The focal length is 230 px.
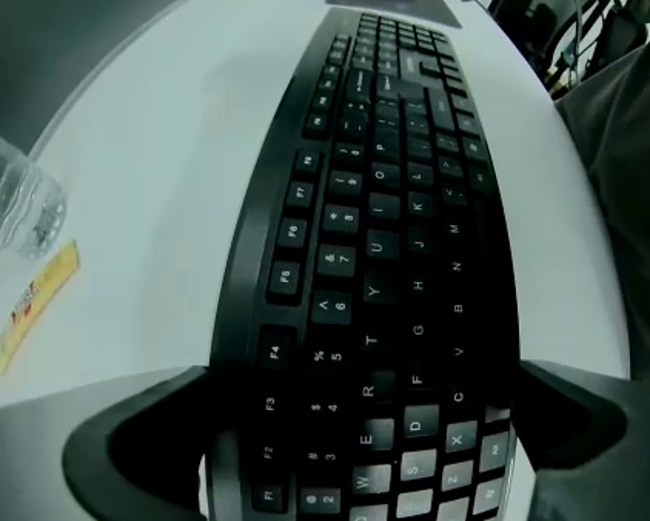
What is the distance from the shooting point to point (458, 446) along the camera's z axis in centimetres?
8.3

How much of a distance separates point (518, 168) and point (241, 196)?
0.220 metres

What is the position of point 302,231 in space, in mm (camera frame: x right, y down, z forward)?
(-11, -13, 111)

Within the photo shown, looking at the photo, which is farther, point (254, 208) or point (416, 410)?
point (254, 208)

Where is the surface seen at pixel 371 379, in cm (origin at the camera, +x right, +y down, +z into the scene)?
(1.9, 5.3, 9.5)

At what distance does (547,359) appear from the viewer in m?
0.106

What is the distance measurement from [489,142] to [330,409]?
0.743ft

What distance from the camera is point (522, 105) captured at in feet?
0.579

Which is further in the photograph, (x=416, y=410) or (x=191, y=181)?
(x=191, y=181)

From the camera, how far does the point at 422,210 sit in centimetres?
11.1

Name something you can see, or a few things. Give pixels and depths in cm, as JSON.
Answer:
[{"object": "keyboard", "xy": [373, 253], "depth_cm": 10.7}]

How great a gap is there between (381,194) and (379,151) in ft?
0.091

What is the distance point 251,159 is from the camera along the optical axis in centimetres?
15.0

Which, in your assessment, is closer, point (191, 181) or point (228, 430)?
point (228, 430)

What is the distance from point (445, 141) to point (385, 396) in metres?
0.146

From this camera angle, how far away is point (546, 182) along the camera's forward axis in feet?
0.476

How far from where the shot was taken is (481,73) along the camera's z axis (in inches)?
7.48

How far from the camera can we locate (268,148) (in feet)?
0.405
